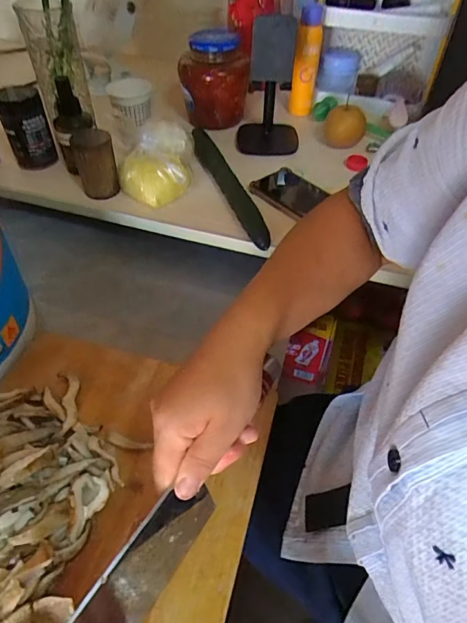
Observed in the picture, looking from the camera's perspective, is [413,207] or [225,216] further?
[225,216]

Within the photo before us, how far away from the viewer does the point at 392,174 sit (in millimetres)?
310

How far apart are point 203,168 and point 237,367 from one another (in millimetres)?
470

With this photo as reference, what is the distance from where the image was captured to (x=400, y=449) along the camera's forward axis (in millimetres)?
213

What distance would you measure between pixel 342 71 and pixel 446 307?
2.594ft

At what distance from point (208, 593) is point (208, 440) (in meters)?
0.146

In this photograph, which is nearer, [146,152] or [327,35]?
[146,152]

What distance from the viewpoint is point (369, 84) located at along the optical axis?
82.6cm

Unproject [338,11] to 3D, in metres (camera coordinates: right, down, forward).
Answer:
(0.188, -0.538, 0.749)

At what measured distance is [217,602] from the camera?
0.318 meters

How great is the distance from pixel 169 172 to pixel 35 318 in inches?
10.36

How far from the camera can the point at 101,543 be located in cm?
35.2

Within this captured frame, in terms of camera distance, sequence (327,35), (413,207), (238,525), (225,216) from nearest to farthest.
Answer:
1. (413,207)
2. (238,525)
3. (225,216)
4. (327,35)

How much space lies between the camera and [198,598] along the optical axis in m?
0.320

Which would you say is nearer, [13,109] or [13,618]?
[13,618]

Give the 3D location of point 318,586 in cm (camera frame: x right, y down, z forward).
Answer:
(7.7, 24.9, 37.8)

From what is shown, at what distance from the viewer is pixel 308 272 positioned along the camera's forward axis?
13.30 inches

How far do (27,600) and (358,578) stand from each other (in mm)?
250

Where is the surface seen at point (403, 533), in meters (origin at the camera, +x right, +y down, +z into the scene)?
(0.085, 0.111, 0.210)

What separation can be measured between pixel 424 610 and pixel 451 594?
0.022 m

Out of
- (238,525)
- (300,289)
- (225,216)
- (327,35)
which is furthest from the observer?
(327,35)

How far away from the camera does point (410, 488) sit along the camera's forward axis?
208 millimetres

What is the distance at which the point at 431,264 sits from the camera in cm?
23.8
